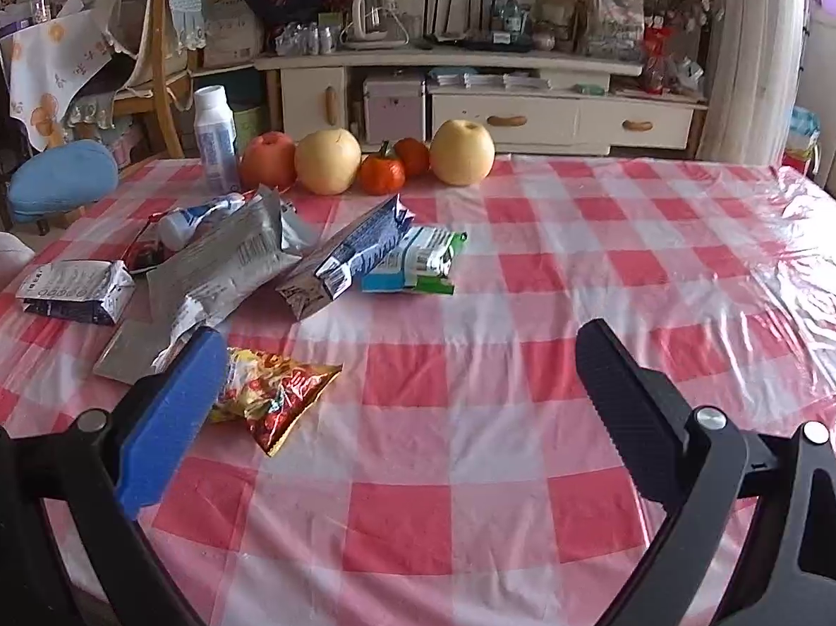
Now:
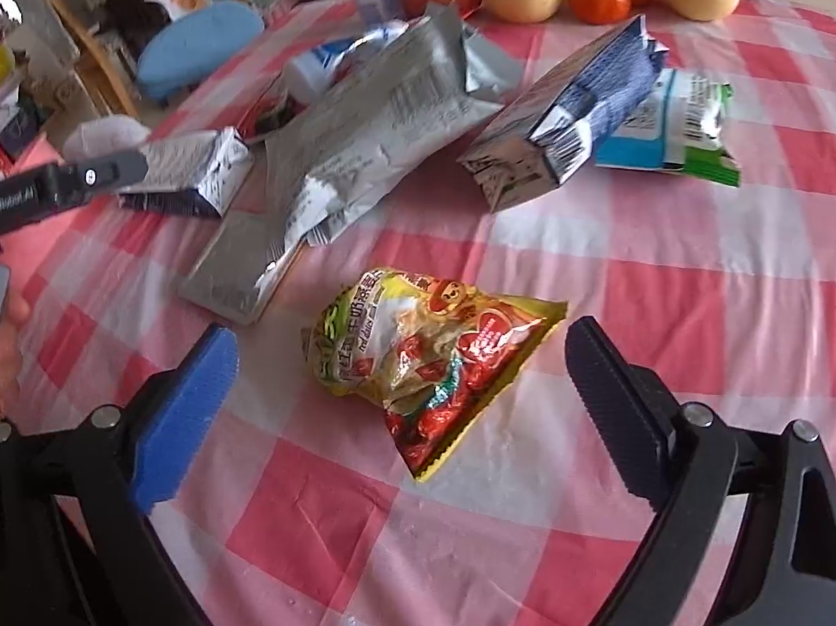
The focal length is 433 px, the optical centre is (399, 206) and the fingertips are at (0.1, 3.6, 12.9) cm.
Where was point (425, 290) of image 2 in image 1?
[260, 357]
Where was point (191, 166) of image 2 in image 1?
[92, 285]
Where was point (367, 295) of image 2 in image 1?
[229, 358]
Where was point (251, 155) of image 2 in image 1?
[133, 282]
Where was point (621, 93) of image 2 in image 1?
[372, 247]
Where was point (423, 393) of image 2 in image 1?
[265, 405]
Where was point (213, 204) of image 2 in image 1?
[110, 314]
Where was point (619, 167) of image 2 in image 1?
[376, 291]
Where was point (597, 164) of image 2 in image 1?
[363, 290]
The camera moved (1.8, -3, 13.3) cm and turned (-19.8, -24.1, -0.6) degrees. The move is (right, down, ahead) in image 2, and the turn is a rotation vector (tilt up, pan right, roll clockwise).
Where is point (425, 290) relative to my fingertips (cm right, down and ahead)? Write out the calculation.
In image 1: (260, 357)
Lens distortion: too large to triangulate
Depth by eye ≈ 15.9 cm
Right of the camera = (x - centre x) × depth / focal length = (425 - 399) × 15.9 / 433 = 1.0 cm
Down from the camera = (y - centre y) × depth / focal length = (290 - 206) × 15.9 / 433 = 3.1 cm
From the fingertips = (right, down, depth) - fingertips = (1.0, 3.1, 15.9) - (0.1, 3.6, 12.9) = (0.9, -0.5, 3.0) cm
Is that point where the fingertips would close? no
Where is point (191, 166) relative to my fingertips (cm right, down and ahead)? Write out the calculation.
In image 1: (92, 285)
Lens distortion: too large to triangulate
Depth by eye ≈ 26.9 cm
Right of the camera ≈ -14.1 cm
Down from the camera ≈ -2.7 cm
From the fingertips = (right, down, depth) - fingertips = (-14.1, -2.7, 26.9) - (0.1, 3.6, 12.9) = (-14.2, -6.3, 14.0) cm
Is that point where the fingertips would close? no
